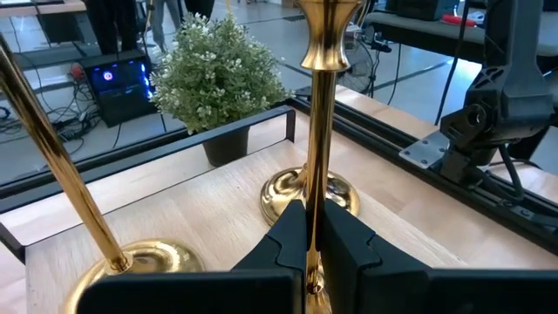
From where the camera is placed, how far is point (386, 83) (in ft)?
9.49

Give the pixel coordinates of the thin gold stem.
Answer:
(311,228)

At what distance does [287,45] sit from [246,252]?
13.683 feet

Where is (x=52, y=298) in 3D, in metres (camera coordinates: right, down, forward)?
(-0.115, 0.070, 0.141)

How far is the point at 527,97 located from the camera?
1.080ft

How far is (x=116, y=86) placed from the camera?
2351 millimetres

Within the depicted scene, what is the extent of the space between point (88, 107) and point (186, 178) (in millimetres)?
2677

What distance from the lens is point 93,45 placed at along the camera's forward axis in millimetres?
2402

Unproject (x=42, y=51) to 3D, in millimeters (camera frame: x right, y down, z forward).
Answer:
(-2026, -918, 2366)

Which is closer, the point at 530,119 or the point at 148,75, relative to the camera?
the point at 530,119

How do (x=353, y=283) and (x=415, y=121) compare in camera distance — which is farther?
(x=415, y=121)

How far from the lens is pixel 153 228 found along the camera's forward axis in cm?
17.9

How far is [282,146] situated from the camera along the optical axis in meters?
0.25

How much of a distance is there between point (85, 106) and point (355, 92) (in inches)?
107.14

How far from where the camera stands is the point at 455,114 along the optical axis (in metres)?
0.38

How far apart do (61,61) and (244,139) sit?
2.63 meters

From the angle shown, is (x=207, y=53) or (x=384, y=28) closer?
(x=207, y=53)

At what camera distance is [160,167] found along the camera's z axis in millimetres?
465
